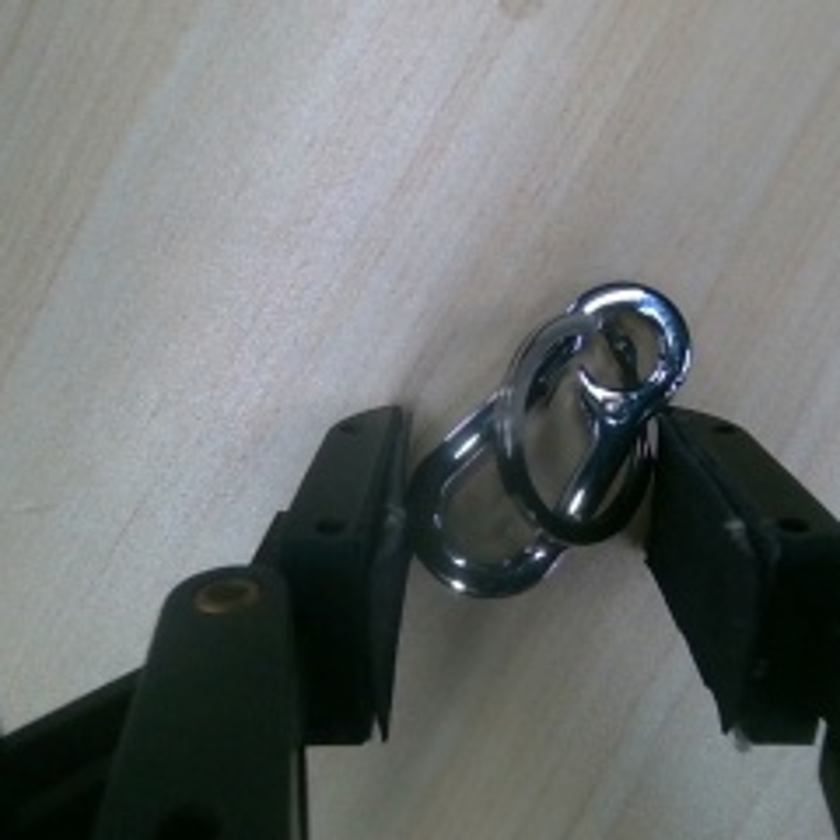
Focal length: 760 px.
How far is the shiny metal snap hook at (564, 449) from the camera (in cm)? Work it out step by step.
Physical span ≈ 2.2 cm
Endpoints: (497, 391), (635, 509)
Span in pixels = √((635 - 497)² + (509 - 391)²) = 182 px
Depth = focal length · physical span / span in pixels = 760 · 2.2 / 182 = 9.2 cm
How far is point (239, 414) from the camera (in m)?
0.109
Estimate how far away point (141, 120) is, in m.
0.105
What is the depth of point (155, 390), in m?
0.109
